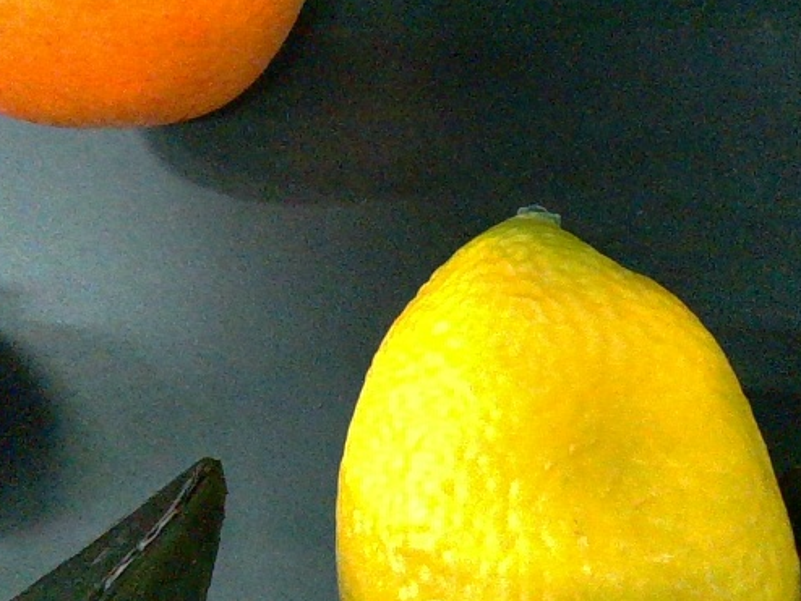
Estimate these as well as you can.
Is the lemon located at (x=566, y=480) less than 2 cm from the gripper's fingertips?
nope
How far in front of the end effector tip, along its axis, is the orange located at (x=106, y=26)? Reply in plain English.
The axial distance from the jaws to the orange located at (x=106, y=26) is 2.7 cm.
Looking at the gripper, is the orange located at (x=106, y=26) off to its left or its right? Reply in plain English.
For alignment with the orange located at (x=106, y=26), the direction of travel is left.
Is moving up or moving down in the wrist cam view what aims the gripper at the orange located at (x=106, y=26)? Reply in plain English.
To be aimed dead at the orange located at (x=106, y=26), I should move in my camera view up.
